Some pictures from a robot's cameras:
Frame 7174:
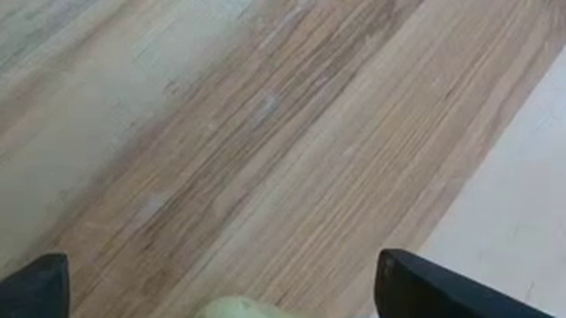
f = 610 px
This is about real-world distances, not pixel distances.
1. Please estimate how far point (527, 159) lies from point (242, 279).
96 mm.
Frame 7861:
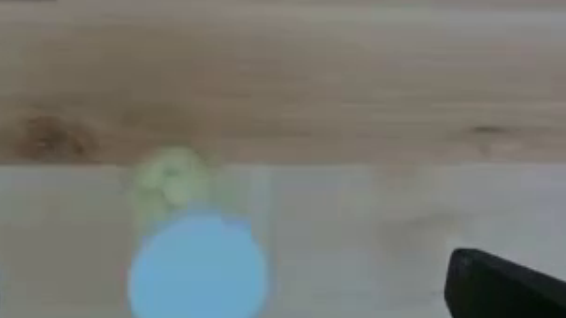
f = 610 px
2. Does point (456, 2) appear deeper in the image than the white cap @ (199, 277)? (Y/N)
Y.
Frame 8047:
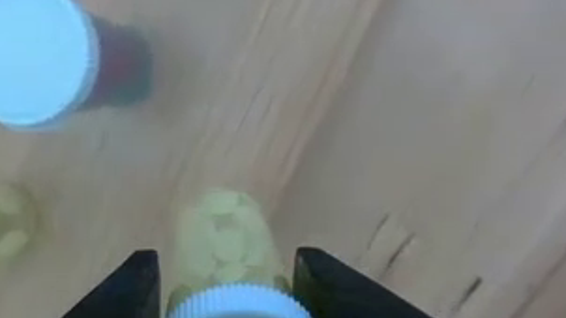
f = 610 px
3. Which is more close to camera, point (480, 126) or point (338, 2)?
Point (338, 2).
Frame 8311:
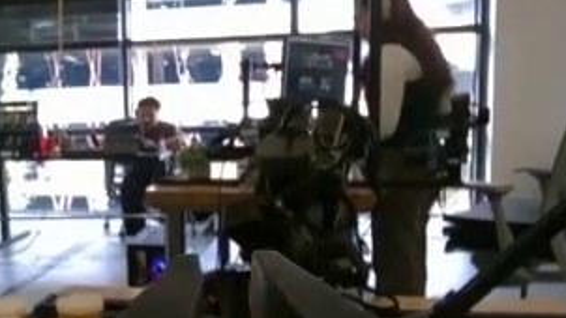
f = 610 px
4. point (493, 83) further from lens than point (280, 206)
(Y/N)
Y.
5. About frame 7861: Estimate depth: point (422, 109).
184 mm.
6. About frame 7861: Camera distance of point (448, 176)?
193 mm.
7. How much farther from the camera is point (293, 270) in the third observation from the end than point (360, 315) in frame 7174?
35 mm.
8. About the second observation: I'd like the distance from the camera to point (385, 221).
192 mm.
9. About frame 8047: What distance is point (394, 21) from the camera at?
208 mm.
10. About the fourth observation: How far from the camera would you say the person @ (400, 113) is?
2330 mm.
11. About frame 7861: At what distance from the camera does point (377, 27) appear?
174 mm.
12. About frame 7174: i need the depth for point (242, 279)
137 mm.
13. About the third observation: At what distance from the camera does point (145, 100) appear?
165 mm.
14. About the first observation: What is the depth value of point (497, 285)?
178 mm.
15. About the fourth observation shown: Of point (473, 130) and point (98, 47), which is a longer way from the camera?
Point (98, 47).
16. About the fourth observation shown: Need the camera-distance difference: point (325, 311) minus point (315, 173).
-591 mm.
